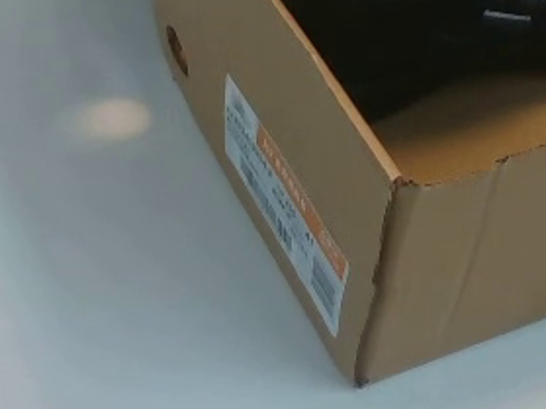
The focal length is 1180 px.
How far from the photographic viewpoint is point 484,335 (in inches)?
18.38

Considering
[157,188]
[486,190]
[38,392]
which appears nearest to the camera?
[486,190]

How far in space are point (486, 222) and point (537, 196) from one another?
19 millimetres

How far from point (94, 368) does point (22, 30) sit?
0.196m

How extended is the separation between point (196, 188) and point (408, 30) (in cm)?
11.4

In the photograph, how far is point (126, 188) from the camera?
51.4cm

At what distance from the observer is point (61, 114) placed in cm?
53.9

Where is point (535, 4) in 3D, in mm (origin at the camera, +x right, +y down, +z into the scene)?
(114, -87, 519)

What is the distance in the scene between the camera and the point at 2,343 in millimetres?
459

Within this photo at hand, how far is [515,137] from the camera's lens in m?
0.545

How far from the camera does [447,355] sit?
1.548ft

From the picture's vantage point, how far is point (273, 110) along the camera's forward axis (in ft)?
1.416

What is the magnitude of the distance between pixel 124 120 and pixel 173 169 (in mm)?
37

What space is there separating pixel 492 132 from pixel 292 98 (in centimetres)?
16.3

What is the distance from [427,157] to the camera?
0.533 metres

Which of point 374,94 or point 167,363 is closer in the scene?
point 167,363

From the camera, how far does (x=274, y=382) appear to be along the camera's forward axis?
18.04 inches

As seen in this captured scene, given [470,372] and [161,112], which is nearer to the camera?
[470,372]

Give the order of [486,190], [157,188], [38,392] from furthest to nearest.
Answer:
1. [157,188]
2. [38,392]
3. [486,190]

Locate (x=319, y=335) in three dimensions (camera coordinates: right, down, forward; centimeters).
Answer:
(1.9, 5.2, 47.1)

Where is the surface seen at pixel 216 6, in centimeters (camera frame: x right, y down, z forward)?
(-2.1, -7.5, 44.8)

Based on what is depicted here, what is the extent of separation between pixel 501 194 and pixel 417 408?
11.3 cm
